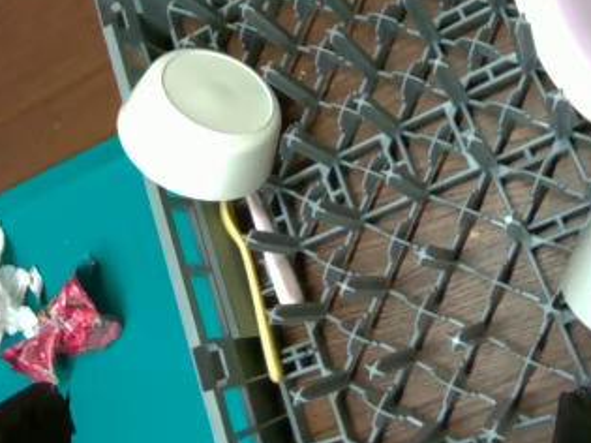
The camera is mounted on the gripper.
estimated depth of the surface at (404, 244):
43.9 cm
the surface at (484, 14) range from camera:
42.7 cm
nearest to cam (the surface at (475, 321)|the surface at (53, 323)):
the surface at (475, 321)
the surface at (340, 151) range from camera:
46.7 cm
depth at the surface at (51, 207):
60.7 cm
